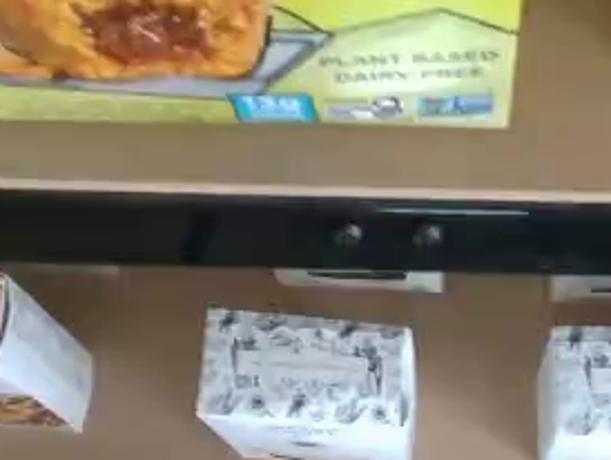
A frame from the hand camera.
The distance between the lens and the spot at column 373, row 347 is 78.6 cm.
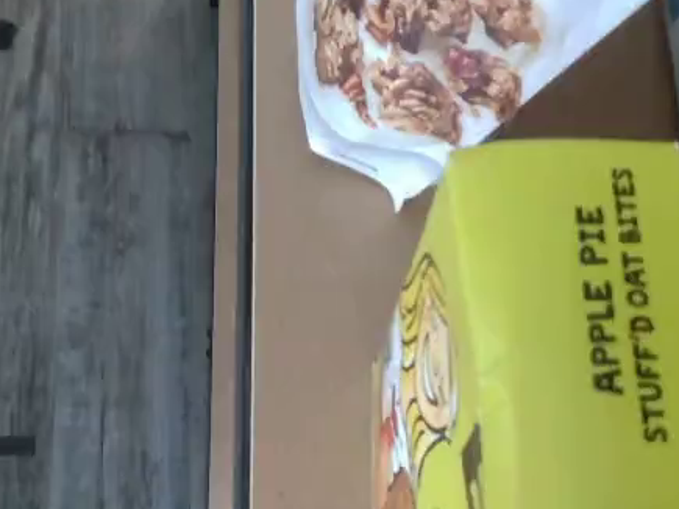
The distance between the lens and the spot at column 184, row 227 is 105.3 cm.
